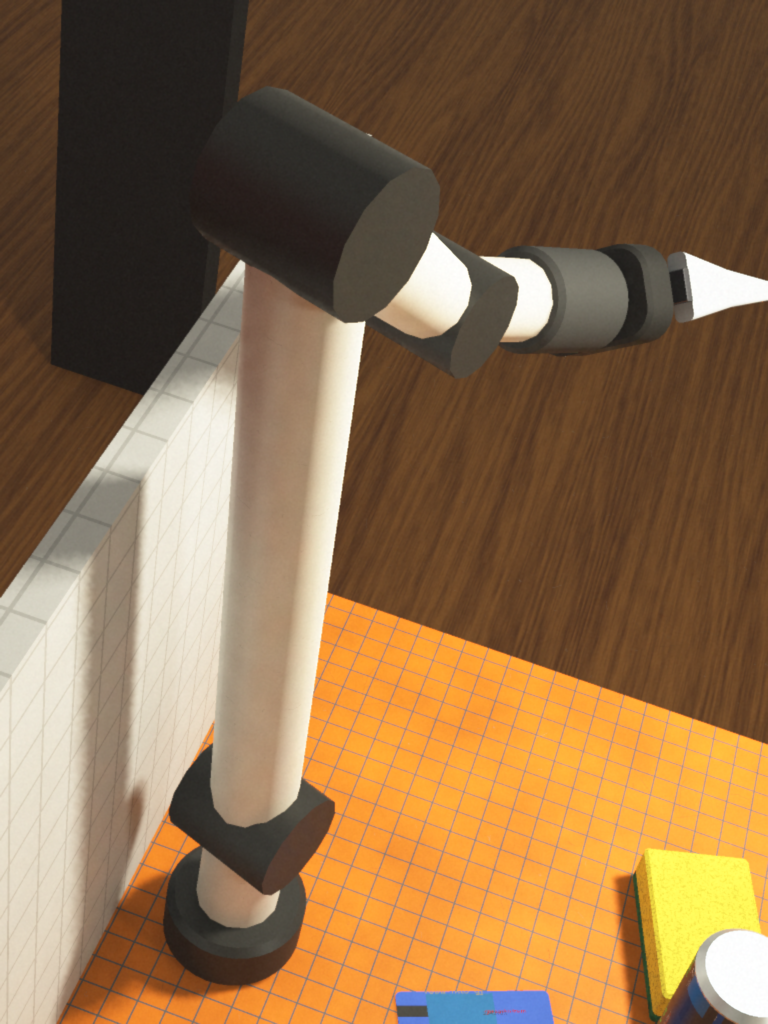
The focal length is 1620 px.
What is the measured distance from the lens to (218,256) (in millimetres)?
2160

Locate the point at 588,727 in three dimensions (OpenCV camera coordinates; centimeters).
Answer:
(13.1, 13.8, 103.4)

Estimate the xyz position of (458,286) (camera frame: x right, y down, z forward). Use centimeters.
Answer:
(3.4, -10.2, 73.1)

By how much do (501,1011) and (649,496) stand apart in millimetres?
1508

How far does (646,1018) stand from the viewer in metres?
0.889

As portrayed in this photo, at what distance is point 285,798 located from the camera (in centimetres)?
77.5

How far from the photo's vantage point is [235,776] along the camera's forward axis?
0.757 meters

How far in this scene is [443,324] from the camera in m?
0.752

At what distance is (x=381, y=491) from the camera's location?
2.235m

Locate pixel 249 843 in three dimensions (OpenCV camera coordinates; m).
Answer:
(-0.065, 0.161, 0.783)

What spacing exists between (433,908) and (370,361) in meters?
1.590

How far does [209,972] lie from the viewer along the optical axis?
85.1cm

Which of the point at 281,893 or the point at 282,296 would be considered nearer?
the point at 282,296

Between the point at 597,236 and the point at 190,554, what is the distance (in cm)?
213.5

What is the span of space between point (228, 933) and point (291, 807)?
0.103 metres

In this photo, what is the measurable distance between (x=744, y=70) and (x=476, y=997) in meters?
2.830

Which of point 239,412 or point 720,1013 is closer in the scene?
point 239,412

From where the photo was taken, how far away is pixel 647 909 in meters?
0.917

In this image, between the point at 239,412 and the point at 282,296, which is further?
the point at 239,412

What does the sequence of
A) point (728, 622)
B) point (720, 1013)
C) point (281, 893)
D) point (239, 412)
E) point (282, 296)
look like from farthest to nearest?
point (728, 622) > point (281, 893) > point (720, 1013) > point (239, 412) > point (282, 296)

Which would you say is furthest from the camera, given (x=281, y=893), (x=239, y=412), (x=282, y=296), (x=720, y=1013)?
(x=281, y=893)

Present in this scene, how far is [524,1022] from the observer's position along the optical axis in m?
0.874

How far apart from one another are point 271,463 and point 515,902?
42.4 centimetres
